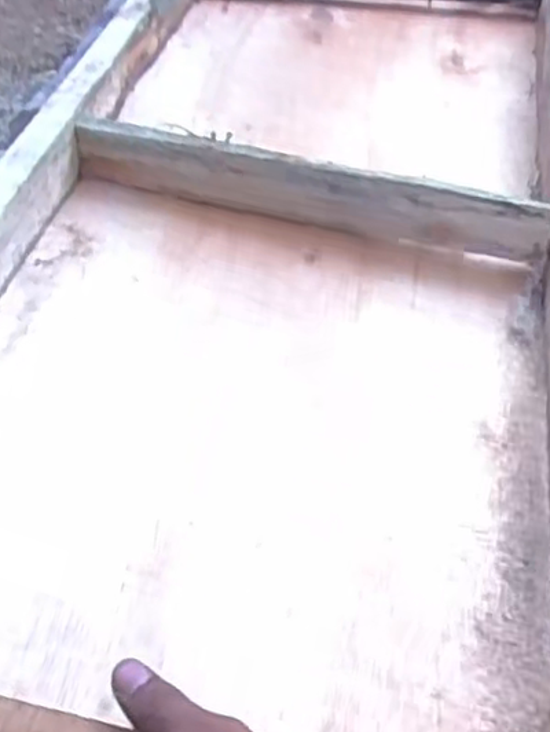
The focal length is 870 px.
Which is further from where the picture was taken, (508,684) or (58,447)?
(58,447)

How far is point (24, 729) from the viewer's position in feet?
1.221

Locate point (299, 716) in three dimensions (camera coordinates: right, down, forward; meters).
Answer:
(0.012, 0.180, 0.452)

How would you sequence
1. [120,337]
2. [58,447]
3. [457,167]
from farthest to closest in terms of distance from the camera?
1. [457,167]
2. [120,337]
3. [58,447]

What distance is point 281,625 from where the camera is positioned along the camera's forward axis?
0.490 metres

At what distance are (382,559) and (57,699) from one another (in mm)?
200

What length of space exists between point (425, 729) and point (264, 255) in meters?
0.404

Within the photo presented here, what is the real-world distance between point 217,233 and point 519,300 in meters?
0.257

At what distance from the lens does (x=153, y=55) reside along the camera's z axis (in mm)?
953

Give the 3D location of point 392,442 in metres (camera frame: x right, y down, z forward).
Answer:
(0.078, 0.051, 0.590)

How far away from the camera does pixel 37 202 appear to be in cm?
72.8

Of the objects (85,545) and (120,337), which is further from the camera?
(120,337)

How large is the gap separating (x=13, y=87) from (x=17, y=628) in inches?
27.19

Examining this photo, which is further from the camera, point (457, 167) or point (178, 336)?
point (457, 167)

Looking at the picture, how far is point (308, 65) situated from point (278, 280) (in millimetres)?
375

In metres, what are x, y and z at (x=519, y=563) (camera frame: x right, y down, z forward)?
(0.143, 0.116, 0.521)

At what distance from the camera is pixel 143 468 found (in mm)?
571

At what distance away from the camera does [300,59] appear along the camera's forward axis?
981mm

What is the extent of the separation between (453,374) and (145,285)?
0.251 meters

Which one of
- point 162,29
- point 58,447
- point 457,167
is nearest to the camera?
point 58,447

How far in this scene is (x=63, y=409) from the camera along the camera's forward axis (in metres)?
0.605

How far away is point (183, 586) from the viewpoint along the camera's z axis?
0.507 meters

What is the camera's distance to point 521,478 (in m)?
0.567
